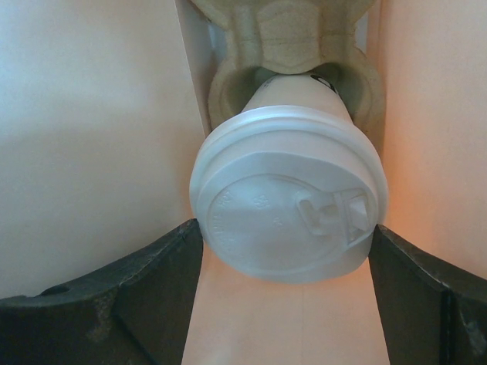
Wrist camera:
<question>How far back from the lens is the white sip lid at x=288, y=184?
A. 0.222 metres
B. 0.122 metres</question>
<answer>B. 0.122 metres</answer>
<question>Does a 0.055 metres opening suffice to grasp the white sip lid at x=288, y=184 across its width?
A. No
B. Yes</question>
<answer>A. No</answer>
